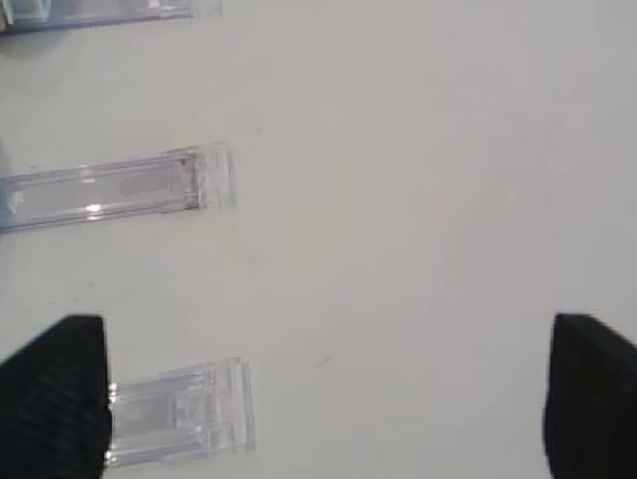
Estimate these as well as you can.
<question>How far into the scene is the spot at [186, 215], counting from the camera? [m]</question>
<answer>0.359 m</answer>
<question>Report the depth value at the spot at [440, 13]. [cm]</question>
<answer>44.0 cm</answer>
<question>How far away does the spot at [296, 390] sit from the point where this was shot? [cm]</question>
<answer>31.2 cm</answer>
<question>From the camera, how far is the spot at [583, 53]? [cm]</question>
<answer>41.9 cm</answer>
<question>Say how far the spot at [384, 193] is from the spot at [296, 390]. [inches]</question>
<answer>4.2 in</answer>
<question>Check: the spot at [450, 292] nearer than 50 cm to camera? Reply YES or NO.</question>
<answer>YES</answer>
